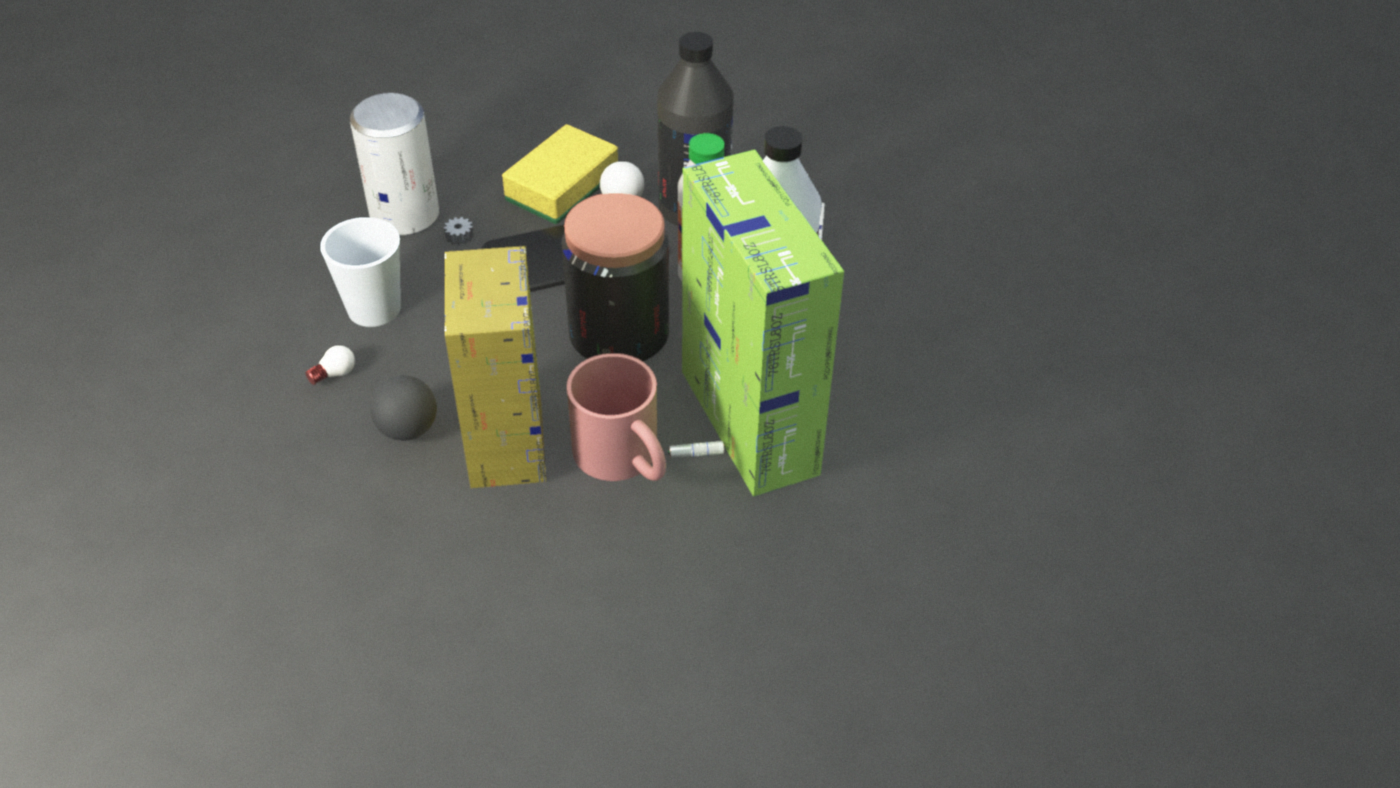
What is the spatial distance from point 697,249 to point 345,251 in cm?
35.3

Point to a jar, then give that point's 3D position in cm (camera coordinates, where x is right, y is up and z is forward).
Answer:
(616,276), at (-6.8, 9.5, 113.7)

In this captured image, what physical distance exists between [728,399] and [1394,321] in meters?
0.63

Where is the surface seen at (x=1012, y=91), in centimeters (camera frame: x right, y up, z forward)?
(33.8, 32.7, 151.3)

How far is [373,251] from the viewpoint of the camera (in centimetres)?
125.2

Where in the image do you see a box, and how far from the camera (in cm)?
[494, 365], 102.7 cm

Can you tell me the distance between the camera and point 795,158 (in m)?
1.10

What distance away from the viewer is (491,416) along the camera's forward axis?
3.497 ft

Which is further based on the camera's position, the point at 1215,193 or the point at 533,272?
the point at 1215,193

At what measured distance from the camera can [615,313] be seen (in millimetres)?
1167

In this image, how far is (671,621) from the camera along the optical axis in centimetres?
104.0

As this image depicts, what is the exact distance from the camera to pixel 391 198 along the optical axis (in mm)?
1299

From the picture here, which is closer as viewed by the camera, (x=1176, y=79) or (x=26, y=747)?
(x=26, y=747)

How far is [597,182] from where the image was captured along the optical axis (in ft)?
4.53

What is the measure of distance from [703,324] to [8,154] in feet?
2.58

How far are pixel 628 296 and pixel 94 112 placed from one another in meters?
0.69

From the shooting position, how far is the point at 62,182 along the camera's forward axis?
138.7cm

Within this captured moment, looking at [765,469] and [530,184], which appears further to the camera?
[530,184]

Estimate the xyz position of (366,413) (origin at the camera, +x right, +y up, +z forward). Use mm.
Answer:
(-281, -16, 1179)
